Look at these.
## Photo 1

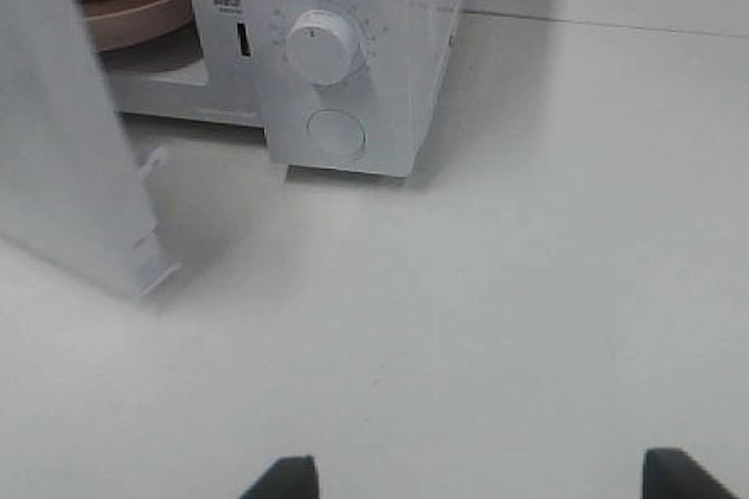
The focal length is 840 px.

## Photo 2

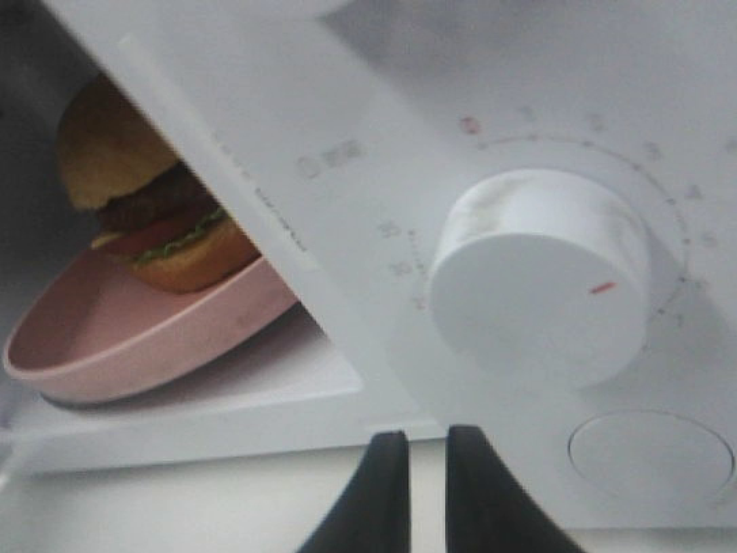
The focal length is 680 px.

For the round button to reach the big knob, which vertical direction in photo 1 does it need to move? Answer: Up
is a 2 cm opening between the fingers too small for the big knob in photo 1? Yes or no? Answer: Yes
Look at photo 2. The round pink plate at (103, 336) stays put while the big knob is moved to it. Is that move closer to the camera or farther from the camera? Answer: Farther
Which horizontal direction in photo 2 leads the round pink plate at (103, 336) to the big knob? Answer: Right
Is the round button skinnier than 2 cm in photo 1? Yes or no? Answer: No
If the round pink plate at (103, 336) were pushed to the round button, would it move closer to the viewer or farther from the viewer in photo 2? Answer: Closer
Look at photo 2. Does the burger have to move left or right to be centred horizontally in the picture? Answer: Right
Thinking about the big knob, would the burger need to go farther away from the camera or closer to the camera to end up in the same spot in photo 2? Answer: Closer
